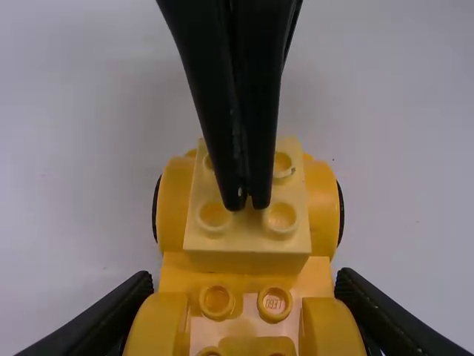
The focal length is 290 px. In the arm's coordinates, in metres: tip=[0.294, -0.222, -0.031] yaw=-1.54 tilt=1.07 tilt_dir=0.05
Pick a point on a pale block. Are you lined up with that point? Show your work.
Pale block: at (249, 240)
Spot straight below the gripper: (244, 285)
Gap right in the image ≈ 0.002 m
Gap up in the image ≈ 0.003 m
Image right, in the arm's axes = (cos(yaw), sin(yaw)) = (cos(-1.54), sin(-1.54)) = (0.031, -1.000)
Image up, in the arm's axes = (-sin(yaw), cos(yaw)) = (1.000, 0.031)
Move = gap right × image right + gap up × image up = 0.002 × (0.031, -1.000) + 0.003 × (1.000, 0.031) = (0.003, -0.002) m
Target = tip + move = (0.294, -0.222) + (0.003, -0.002) = (0.297, -0.224) m
Distance to move = √(0.003² + (-0.002)²) = 0.004 m
Lined up (within 0.02 m)? 0.004 < 0.02, so yes
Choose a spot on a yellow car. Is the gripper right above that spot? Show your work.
Yellow car: at (175, 204)
Spot straight below the gripper: (244, 285)
Gap right in the image ≈ -0.019 m
Gap up in the image ≈ 0.018 m
Image right, in the arm's axes = (cos(yaw), sin(yaw)) = (cos(-1.54), sin(-1.54)) = (0.031, -1.000)
Image up, in the arm's axes = (-sin(yaw), cos(yaw)) = (1.000, 0.031)
Move = gap right × image right + gap up × image up = -0.019 × (0.031, -1.000) + 0.018 × (1.000, 0.031) = (0.017, 0.020) m
Target = tip + move = (0.294, -0.222) + (0.017, 0.020) = (0.311, -0.202) m
Distance to move = √(0.017² + 0.020²) = 0.026 m
Lined up (within 0.02 m)? 0.026 ≥ 0.02, so no
